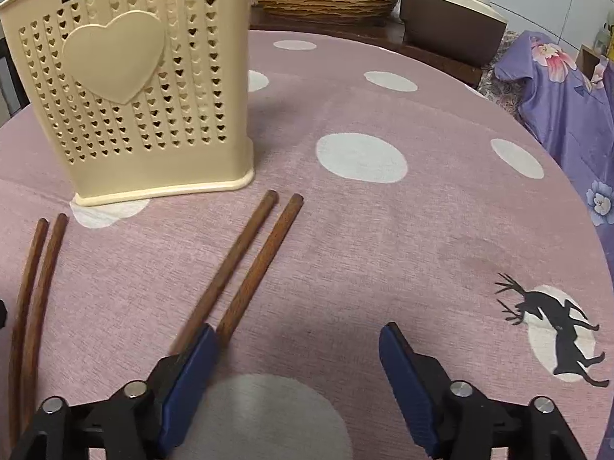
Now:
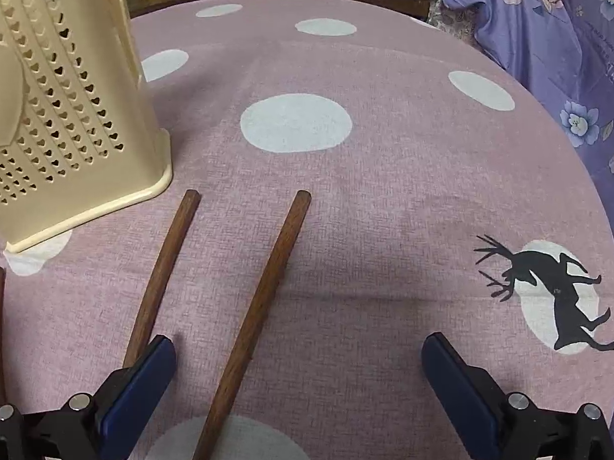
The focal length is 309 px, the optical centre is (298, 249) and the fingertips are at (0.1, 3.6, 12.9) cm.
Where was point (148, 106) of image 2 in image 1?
[246, 113]
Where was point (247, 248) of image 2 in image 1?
[315, 244]
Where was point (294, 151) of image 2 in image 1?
[360, 179]
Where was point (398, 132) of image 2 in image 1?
[444, 181]
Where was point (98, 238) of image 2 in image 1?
[177, 211]
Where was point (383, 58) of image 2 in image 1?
[438, 118]
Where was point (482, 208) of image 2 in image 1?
[505, 253]
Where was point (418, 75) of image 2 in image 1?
[465, 137]
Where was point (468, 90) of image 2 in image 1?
[506, 157]
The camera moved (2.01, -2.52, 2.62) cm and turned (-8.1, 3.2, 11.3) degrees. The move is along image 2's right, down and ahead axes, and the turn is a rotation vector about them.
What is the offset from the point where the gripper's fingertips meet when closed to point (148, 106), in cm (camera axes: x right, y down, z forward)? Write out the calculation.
In image 1: (246, 113)
Lens distortion: too large to triangulate
Depth: about 14.1 cm
Right of the camera: about -8.2 cm
Down from the camera: about -7.8 cm
From the fingertips = (right, down, depth) - fingertips = (-8.2, -7.8, 14.1) - (0.1, 3.6, 12.9) = (-8.3, -11.4, 1.2) cm
Would closing now pinch that exact spot? no
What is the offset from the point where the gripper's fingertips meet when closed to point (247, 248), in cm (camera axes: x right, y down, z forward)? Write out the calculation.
In image 1: (315, 244)
Lens distortion: small
With the camera's turn undone = (315, 244) rotated by (8.1, -3.2, -11.3) degrees = (292, 199)
Shift in y = 199 - 248 = -49 px
Pixels from centre = 199 - 249 = -50 px
Depth = (focal length * move down - pixels from centre * move ahead) / shift = (309 * (-2.52) - (-50) * 2.62) / (-49) = (-778.68 - (-131)) / (-49) = -647.68 / (-49) = 13.2 cm
Right of the camera = (x - centre x) * depth / focal length = (247 - 298) * 13.2 / 309 = -2.2 cm
Down from the camera = (y - centre y) * depth / focal length = (248 - 249) * 13.2 / 309 = 0.0 cm
From the fingertips = (right, down, depth) - fingertips = (-2.2, 0.0, 13.2) - (0.1, 3.6, 12.9) = (-2.3, -3.6, 0.3) cm
Would closing now pinch that exact spot? no
